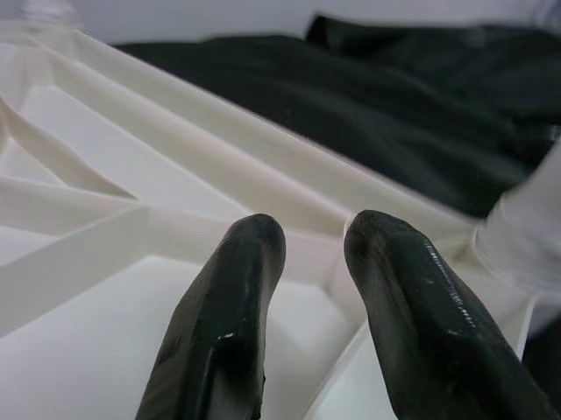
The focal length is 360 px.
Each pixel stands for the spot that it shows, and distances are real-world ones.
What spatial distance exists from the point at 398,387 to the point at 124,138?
0.830 feet

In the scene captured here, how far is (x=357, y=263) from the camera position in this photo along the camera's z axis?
0.300 ft

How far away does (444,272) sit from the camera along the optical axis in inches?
2.58

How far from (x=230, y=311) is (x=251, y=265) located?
0.039ft

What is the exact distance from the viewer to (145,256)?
17.2 cm

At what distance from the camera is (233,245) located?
75 millimetres

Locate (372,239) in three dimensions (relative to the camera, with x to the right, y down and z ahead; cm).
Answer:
(2.0, 0.7, 8.2)

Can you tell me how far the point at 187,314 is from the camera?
0.205ft

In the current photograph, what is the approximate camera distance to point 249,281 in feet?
0.218

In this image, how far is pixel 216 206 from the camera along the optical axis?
21.0 cm

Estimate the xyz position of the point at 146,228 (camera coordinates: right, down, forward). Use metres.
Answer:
(-0.066, 0.010, 0.169)

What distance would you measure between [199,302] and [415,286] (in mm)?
38

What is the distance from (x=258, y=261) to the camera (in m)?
0.073

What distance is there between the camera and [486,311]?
0.061 meters

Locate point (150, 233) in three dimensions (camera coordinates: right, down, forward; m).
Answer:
(-0.065, 0.012, 0.170)
